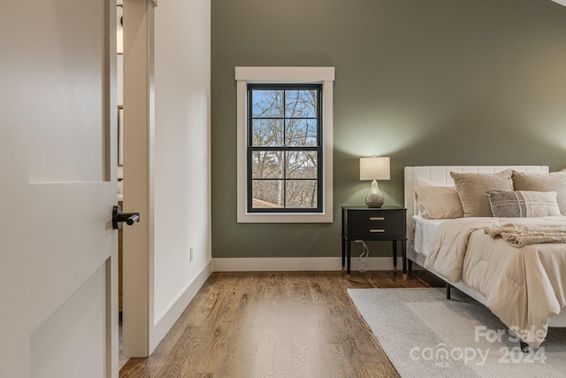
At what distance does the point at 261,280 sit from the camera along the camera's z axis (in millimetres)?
3646

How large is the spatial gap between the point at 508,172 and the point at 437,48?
1.57m

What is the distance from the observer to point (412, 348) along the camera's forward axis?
213 centimetres

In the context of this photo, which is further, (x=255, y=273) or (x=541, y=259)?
(x=255, y=273)

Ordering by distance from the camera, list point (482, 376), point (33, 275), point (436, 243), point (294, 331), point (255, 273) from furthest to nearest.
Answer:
point (255, 273) > point (436, 243) > point (294, 331) > point (482, 376) > point (33, 275)

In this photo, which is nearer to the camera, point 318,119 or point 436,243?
point 436,243

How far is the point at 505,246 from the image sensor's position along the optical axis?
2.24 metres

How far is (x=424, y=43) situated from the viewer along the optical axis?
4.09 metres

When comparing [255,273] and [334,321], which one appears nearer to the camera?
[334,321]

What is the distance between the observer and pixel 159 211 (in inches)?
89.7

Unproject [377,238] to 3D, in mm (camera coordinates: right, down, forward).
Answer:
(957, 503, 3703)

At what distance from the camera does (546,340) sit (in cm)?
222

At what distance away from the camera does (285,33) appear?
13.3ft

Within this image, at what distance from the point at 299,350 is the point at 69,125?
1.85m

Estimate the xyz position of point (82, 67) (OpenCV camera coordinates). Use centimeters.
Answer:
(-42, -25, 76)

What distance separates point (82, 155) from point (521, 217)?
3448 millimetres

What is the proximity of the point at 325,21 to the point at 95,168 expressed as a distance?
381 centimetres

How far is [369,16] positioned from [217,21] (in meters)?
1.69

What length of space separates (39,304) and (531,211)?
3.65m

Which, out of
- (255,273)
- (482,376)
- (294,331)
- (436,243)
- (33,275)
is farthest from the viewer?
(255,273)

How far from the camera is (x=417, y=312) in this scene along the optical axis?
8.94ft

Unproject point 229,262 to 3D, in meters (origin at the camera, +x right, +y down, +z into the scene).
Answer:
(-0.59, 0.81, 4.02)

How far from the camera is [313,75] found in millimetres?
4027
